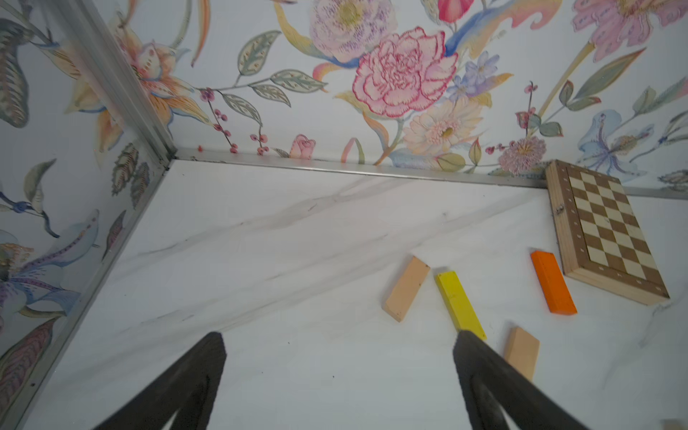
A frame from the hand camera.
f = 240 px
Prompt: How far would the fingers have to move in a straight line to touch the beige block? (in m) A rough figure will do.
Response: 0.26 m

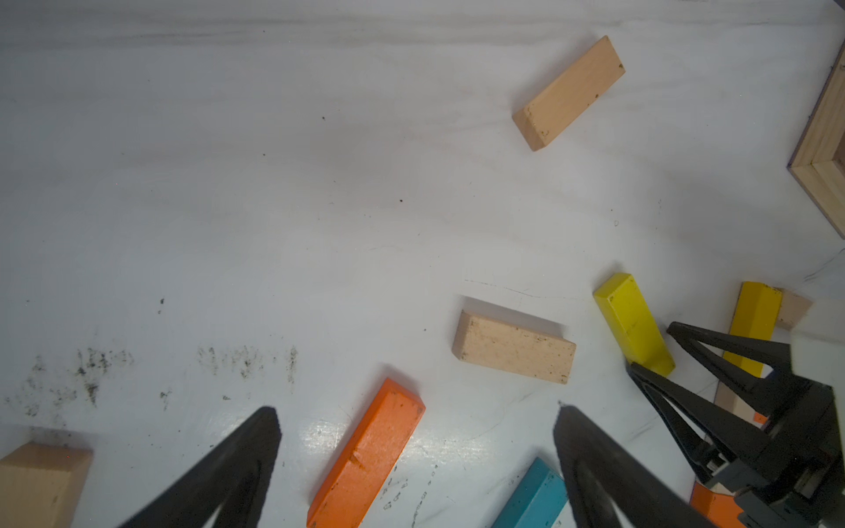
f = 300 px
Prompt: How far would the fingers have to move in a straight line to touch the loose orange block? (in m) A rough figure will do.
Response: 0.11 m

